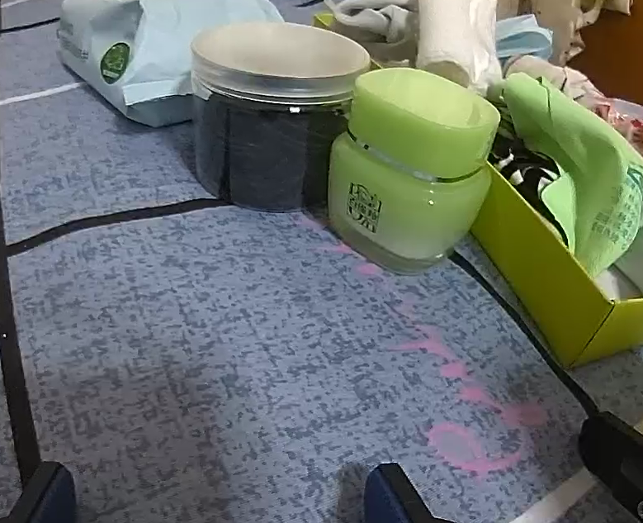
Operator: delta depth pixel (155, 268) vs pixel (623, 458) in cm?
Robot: 4.9 cm
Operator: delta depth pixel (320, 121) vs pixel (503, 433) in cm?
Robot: 4.1 cm
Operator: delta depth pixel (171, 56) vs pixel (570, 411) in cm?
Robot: 6.8 cm
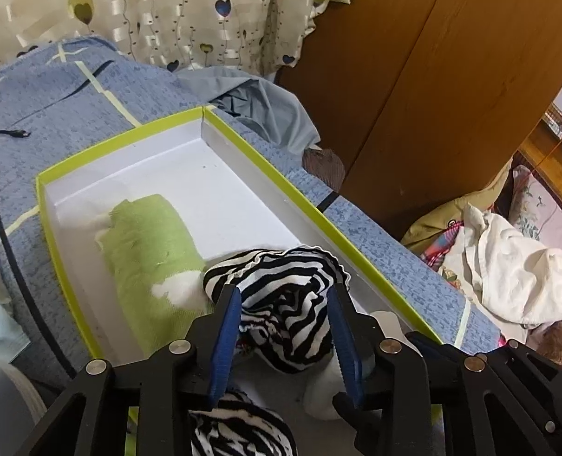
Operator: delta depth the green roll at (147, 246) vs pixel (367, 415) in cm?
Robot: 3.6 cm
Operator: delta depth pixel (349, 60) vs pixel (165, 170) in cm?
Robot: 53.1 cm
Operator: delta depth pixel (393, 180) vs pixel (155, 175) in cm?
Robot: 68.8 cm
